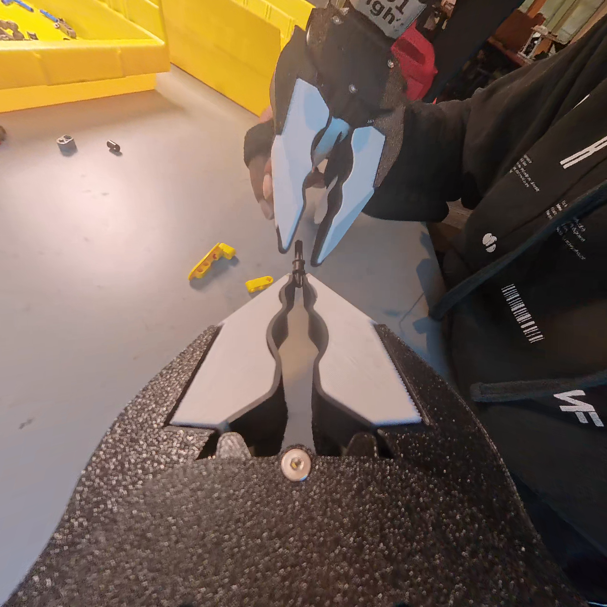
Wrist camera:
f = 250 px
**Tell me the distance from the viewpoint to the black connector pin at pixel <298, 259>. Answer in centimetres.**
14.9 cm

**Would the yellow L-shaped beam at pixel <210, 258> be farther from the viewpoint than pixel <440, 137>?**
No

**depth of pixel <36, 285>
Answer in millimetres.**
167 mm

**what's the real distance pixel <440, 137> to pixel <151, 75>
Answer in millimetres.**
360 mm

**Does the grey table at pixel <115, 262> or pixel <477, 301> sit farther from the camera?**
Pixel <477, 301>

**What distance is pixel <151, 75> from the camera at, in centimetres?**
31.0 cm

